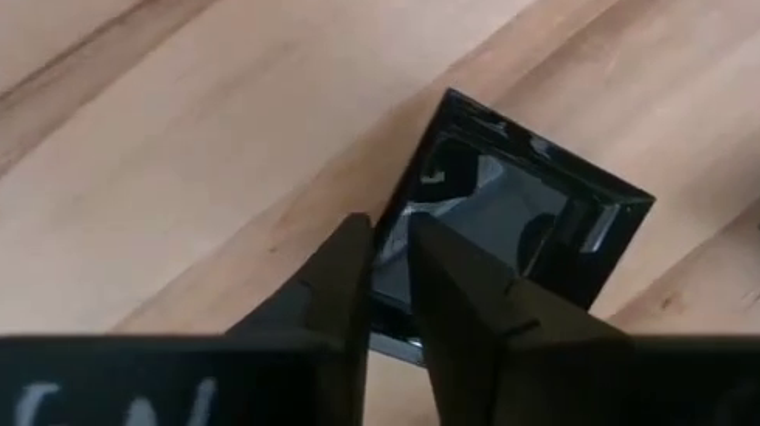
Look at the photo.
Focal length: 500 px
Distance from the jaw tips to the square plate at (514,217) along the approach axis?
5 mm
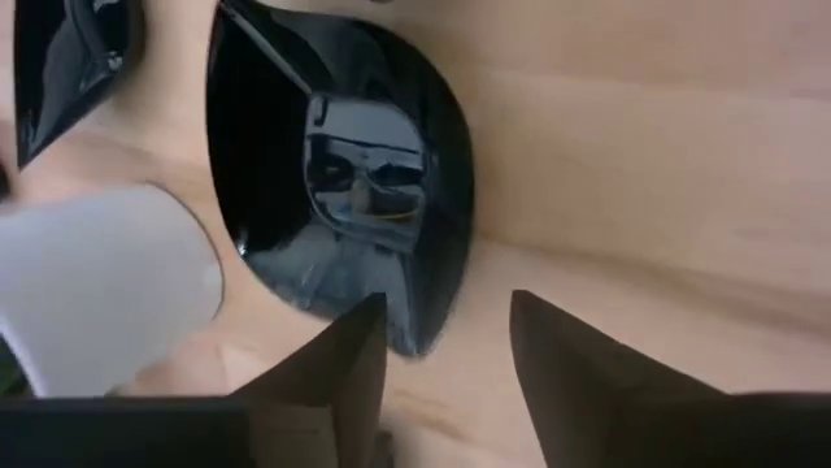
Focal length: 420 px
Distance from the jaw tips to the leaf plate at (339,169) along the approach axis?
22 mm
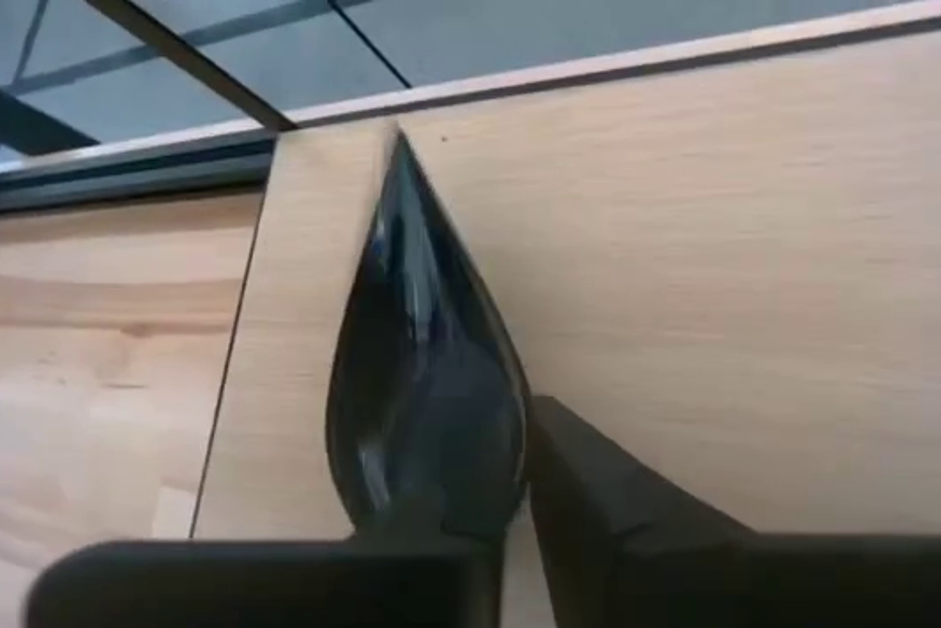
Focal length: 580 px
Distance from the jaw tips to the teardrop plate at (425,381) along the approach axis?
19 mm
